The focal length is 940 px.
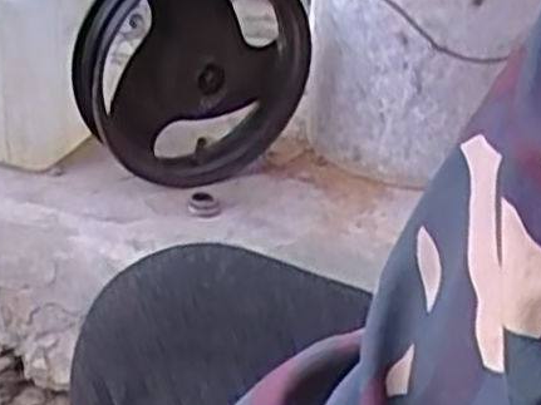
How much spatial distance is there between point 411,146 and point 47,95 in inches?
16.24

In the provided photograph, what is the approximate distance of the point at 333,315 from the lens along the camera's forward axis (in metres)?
0.415

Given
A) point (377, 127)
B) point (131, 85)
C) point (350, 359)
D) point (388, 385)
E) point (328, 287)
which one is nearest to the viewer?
point (388, 385)

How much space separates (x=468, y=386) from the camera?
0.291 metres

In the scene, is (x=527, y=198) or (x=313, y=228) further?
(x=313, y=228)

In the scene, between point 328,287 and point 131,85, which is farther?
point 131,85

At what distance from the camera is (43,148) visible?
105.8cm

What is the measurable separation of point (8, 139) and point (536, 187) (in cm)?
85.2

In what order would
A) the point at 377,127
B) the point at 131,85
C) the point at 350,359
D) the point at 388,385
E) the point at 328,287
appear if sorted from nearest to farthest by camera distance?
the point at 388,385 → the point at 350,359 → the point at 328,287 → the point at 131,85 → the point at 377,127

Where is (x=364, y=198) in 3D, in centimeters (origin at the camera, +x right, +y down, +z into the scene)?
(10.7, -0.4, 109.1)

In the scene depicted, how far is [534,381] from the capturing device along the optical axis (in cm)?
26.0

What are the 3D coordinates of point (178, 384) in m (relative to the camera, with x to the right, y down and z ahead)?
(-0.038, 0.075, 0.385)

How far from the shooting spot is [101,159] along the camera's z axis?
1.100m

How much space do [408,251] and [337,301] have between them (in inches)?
4.09

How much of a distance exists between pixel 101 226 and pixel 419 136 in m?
0.371

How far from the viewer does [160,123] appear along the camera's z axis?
1036mm

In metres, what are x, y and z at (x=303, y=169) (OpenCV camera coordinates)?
(0.039, -0.039, 1.134)

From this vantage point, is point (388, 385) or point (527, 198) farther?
point (388, 385)

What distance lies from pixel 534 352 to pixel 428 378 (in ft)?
0.174

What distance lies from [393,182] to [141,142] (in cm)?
30.2

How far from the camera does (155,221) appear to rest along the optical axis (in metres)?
1.014

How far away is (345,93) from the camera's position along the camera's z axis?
109.3 cm

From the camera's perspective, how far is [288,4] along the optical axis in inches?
40.46
